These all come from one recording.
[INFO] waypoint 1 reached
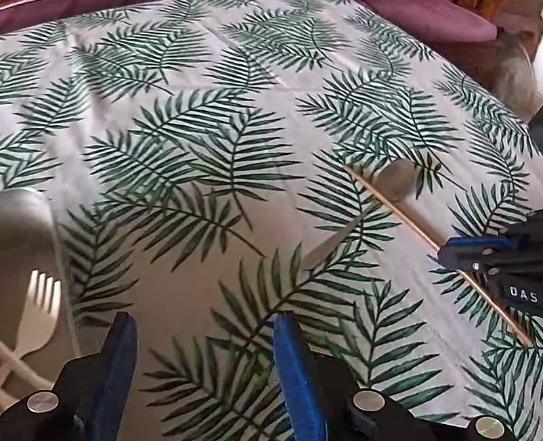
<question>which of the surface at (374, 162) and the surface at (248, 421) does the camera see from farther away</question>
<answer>The surface at (374, 162).</answer>
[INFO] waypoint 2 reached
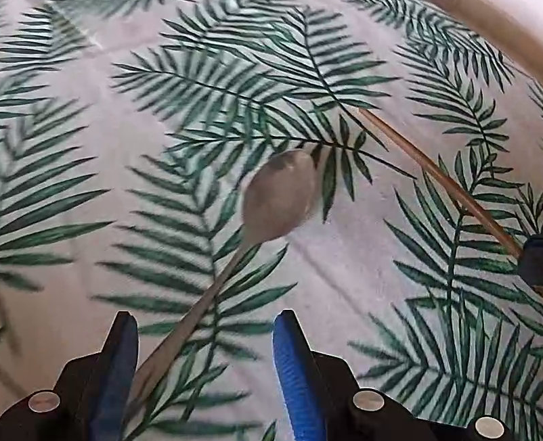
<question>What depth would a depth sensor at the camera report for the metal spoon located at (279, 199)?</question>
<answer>18.4 centimetres.</answer>
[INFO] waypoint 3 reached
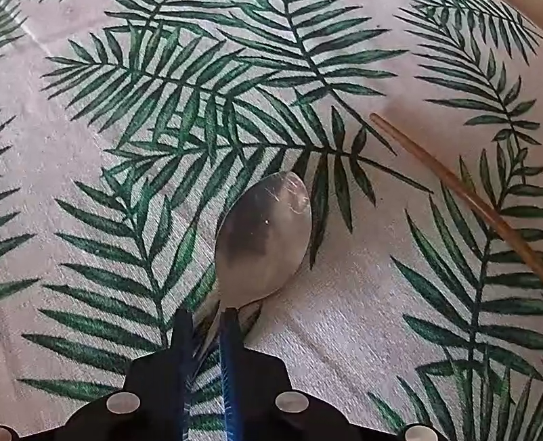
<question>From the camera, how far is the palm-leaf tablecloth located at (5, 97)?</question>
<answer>16.6 centimetres.</answer>
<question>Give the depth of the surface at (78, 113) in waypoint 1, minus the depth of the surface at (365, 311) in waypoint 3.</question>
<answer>22.7 centimetres.</answer>
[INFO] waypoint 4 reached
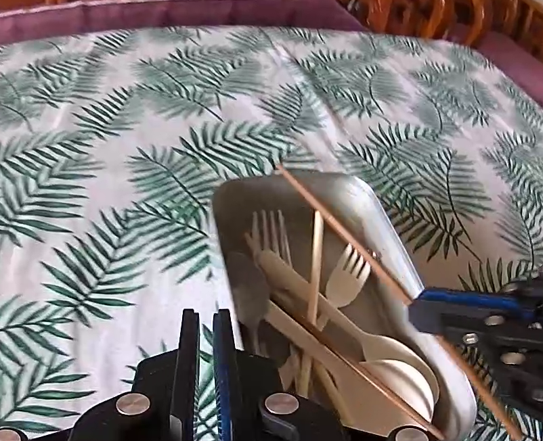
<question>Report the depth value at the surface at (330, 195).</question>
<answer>31.9 centimetres.</answer>
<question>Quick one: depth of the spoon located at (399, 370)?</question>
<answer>23.5 centimetres.</answer>
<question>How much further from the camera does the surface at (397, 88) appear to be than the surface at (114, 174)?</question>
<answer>21.1 centimetres.</answer>
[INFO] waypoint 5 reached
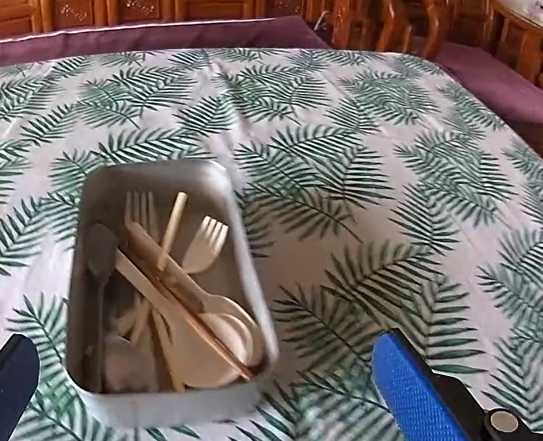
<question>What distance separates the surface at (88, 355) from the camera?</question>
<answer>24.4 centimetres.</answer>
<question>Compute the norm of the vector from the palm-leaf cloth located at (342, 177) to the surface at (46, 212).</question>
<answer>31.4 centimetres.</answer>
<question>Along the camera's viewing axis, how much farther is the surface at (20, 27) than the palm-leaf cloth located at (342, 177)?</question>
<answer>62.9 centimetres.</answer>
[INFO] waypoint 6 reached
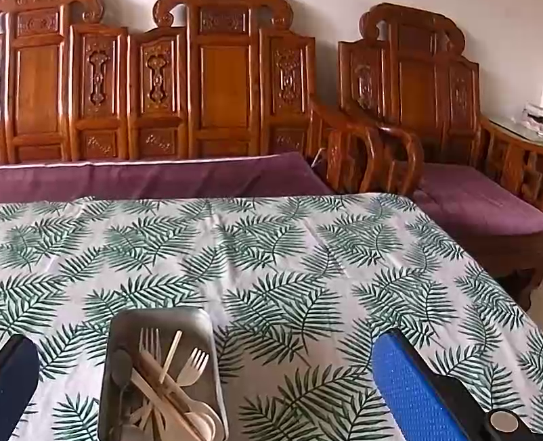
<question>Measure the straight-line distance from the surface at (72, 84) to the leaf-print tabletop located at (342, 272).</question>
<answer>122.1 centimetres.</answer>
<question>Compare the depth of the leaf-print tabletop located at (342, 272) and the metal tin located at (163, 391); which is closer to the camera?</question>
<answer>The metal tin.</answer>
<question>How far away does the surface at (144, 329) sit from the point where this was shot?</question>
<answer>49.0 centimetres.</answer>
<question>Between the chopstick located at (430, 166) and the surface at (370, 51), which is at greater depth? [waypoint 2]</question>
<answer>The surface at (370, 51).</answer>
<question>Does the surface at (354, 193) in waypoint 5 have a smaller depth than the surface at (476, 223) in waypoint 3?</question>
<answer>No.</answer>
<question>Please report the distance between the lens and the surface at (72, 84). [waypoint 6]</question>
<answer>135.3 centimetres.</answer>
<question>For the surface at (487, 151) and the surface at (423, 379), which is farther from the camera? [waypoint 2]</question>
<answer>The surface at (487, 151).</answer>
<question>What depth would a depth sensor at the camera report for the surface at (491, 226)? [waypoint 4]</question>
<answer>39.0 centimetres.</answer>
